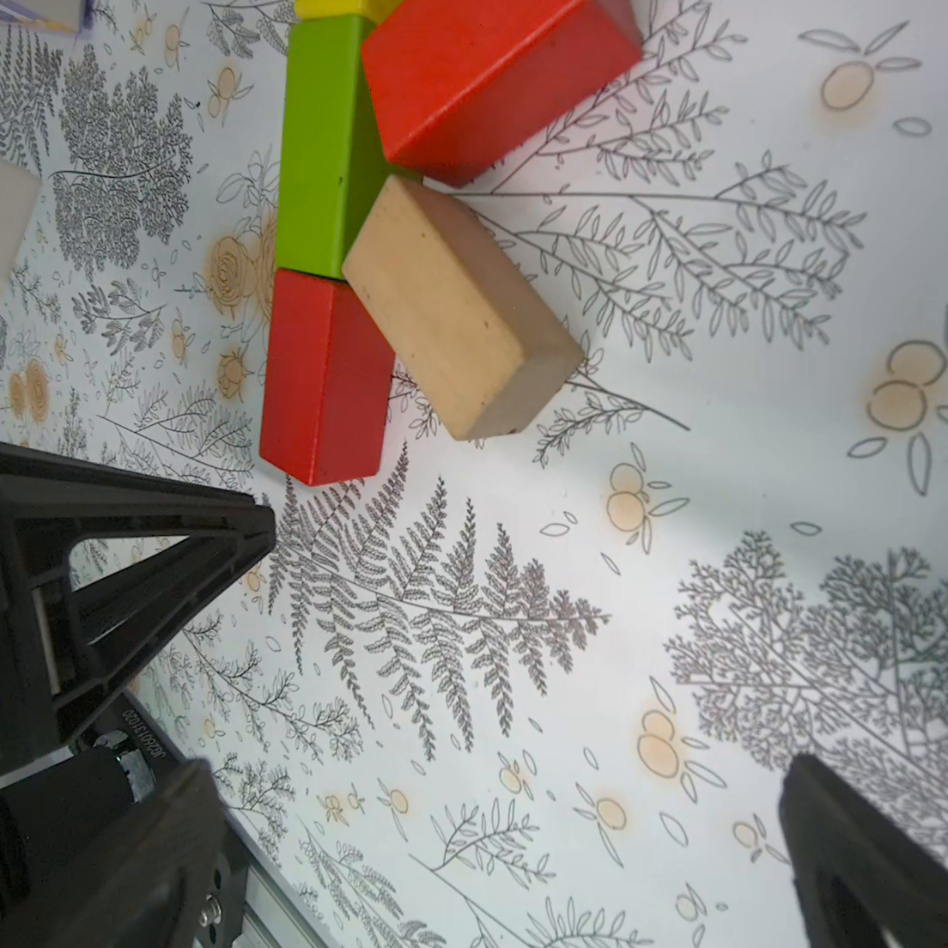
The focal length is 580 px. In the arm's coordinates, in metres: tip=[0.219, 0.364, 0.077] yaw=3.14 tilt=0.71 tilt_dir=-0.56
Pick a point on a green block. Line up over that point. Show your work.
Green block: at (332, 173)
Where the gripper would land: (649, 647)
Offset right in the picture ~ -0.081 m
Offset up in the picture ~ 0.115 m
Picture right, in the arm's axes = (cos(yaw), sin(yaw)) = (cos(3.14), sin(3.14)) = (-1.000, 0.002)
Picture up, in the arm's axes = (-sin(yaw), cos(yaw)) = (-0.002, -1.000)
Move = offset right * picture right + offset up * picture up = -0.081 * (-1.000, 0.002) + 0.115 * (-0.002, -1.000) = (0.081, -0.115) m
New position = tip + move = (0.219, 0.364) + (0.081, -0.115) = (0.300, 0.249) m
Length of the move = sqrt(0.081**2 + (-0.115)**2) = 0.141 m
Lined up before the move (within 0.02 m)? 0.141 >= 0.02, so no
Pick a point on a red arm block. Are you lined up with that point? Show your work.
Red arm block: at (515, 31)
Where the gripper would land: (649, 647)
Offset right in the picture ~ -0.022 m
Offset up in the picture ~ 0.131 m
Picture right, in the arm's axes = (cos(yaw), sin(yaw)) = (cos(3.14), sin(3.14)) = (-1.000, 0.002)
Picture up, in the arm's axes = (-sin(yaw), cos(yaw)) = (-0.002, -1.000)
Move = offset right * picture right + offset up * picture up = -0.022 * (-1.000, 0.002) + 0.131 * (-0.002, -1.000) = (0.022, -0.131) m
New position = tip + move = (0.219, 0.364) + (0.022, -0.131) = (0.241, 0.233) m
Length of the move = sqrt(0.022**2 + (-0.131)**2) = 0.133 m
Lined up (within 0.02 m)? 0.133 >= 0.02, so no
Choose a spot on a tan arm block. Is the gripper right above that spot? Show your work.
Tan arm block: at (487, 349)
Where the gripper would land: (649, 647)
Offset right in the picture ~ -0.029 m
Offset up in the picture ~ 0.069 m
Picture right, in the arm's axes = (cos(yaw), sin(yaw)) = (cos(3.14), sin(3.14)) = (-1.000, 0.002)
Picture up, in the arm's axes = (-sin(yaw), cos(yaw)) = (-0.002, -1.000)
Move = offset right * picture right + offset up * picture up = -0.029 * (-1.000, 0.002) + 0.069 * (-0.002, -1.000) = (0.029, -0.069) m
New position = tip + move = (0.219, 0.364) + (0.029, -0.069) = (0.248, 0.295) m
Length of the move = sqrt(0.029**2 + (-0.069)**2) = 0.075 m
Lined up (within 0.02 m)? 0.075 >= 0.02, so no
